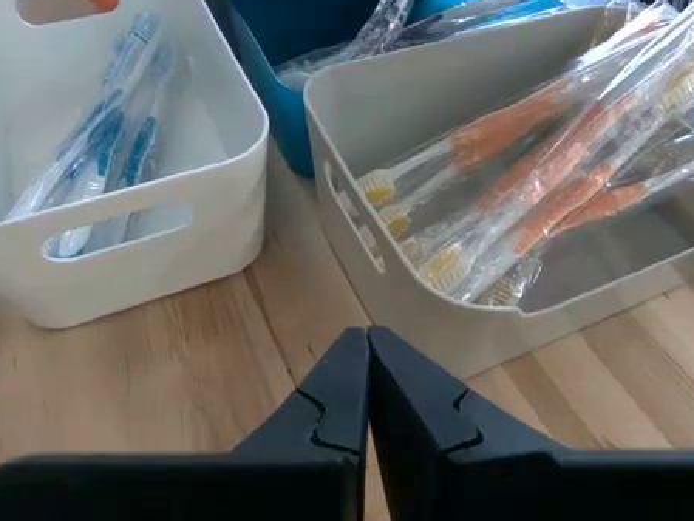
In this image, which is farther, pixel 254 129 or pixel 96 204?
pixel 254 129

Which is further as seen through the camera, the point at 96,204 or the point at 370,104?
the point at 370,104

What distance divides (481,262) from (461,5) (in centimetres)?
18.9

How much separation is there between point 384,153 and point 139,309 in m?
0.149

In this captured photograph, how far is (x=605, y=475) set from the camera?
0.036 meters

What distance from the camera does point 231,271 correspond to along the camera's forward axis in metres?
0.247

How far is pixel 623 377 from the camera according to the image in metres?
0.230

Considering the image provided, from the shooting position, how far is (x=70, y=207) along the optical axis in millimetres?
171

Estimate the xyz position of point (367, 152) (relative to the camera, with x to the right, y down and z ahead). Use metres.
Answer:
(0.010, -0.057, 0.266)

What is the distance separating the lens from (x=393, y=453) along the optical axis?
80 mm

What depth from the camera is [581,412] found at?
22.0 centimetres

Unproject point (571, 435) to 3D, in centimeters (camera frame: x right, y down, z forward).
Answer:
(9.4, 7.3, 21.4)

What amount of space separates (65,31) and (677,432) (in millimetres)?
384

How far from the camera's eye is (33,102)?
0.305 m

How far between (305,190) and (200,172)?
11.0cm

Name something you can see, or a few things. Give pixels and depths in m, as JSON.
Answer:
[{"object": "pale bin", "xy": [452, 101], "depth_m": 0.266}]

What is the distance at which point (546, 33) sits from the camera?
0.868 ft

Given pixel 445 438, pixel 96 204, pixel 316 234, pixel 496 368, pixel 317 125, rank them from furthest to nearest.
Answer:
pixel 316 234
pixel 496 368
pixel 317 125
pixel 96 204
pixel 445 438
